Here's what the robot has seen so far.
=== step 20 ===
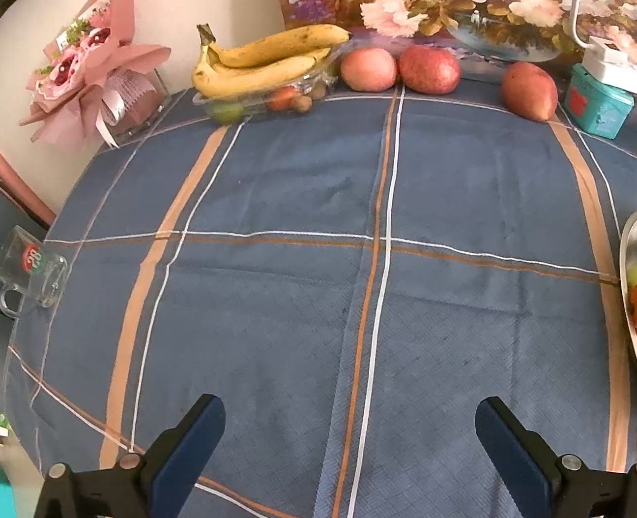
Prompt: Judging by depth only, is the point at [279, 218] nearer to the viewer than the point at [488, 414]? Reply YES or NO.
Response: NO

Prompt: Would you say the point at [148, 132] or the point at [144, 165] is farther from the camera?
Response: the point at [148, 132]

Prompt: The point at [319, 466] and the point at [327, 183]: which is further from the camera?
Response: the point at [327, 183]

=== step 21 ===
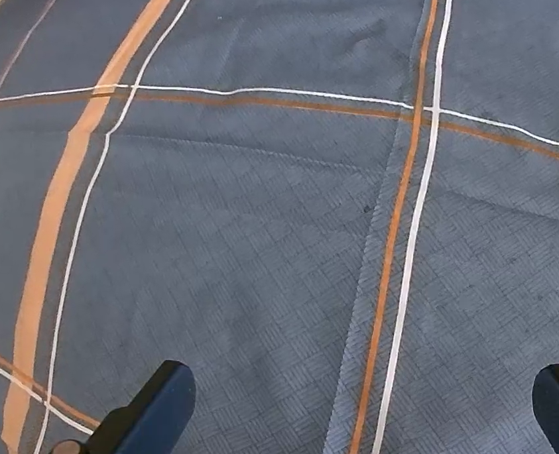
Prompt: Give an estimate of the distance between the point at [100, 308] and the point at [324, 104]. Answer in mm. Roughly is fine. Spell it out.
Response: one hundred seventy-one millimetres

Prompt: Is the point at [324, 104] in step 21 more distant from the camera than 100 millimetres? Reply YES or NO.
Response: YES

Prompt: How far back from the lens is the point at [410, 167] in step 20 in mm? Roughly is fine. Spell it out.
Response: two hundred sixty-seven millimetres

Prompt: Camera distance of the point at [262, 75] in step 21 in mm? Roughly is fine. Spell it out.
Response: two hundred thirty-six millimetres

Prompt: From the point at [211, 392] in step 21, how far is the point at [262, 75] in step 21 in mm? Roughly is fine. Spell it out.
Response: one hundred seventy-nine millimetres

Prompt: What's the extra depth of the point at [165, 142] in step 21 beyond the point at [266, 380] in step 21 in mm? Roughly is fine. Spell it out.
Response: sixty-two millimetres

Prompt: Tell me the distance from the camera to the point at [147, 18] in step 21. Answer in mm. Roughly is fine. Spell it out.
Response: two hundred ninety-three millimetres

